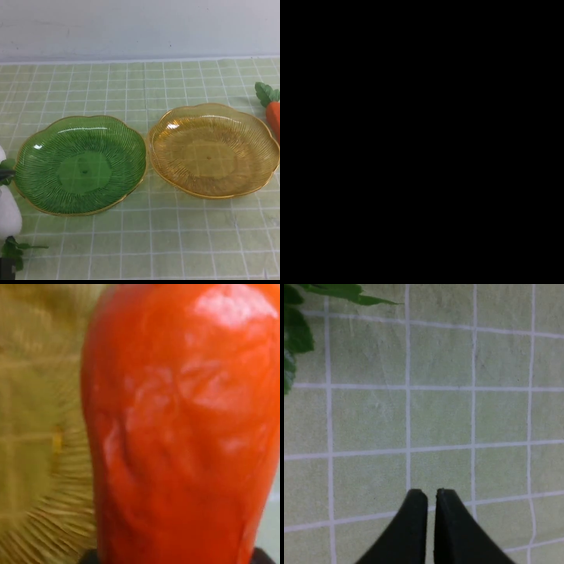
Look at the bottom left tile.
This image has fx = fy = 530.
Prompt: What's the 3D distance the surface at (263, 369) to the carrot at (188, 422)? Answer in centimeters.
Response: 1.3 cm.

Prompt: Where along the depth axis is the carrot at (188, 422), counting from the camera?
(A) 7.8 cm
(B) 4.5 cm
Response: A

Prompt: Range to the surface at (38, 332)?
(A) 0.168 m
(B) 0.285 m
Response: B

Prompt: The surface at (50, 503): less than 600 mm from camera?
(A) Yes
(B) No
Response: A

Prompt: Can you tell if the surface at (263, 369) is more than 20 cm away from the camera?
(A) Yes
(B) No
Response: B

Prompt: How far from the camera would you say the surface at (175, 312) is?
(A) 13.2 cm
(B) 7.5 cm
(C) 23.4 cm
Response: B

